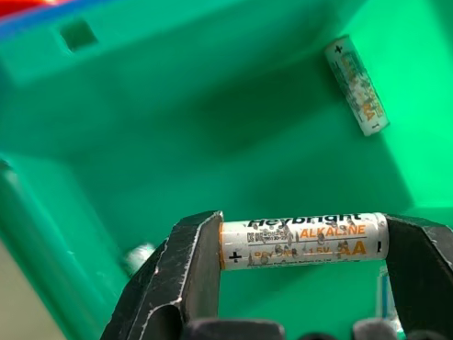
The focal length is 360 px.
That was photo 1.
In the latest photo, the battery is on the right.
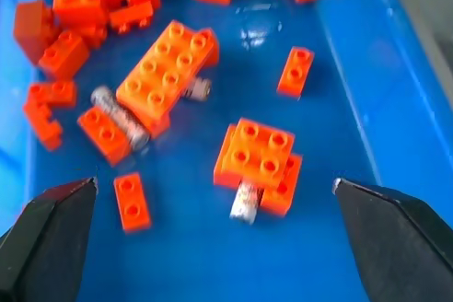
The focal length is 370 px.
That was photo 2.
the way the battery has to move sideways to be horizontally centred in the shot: right.
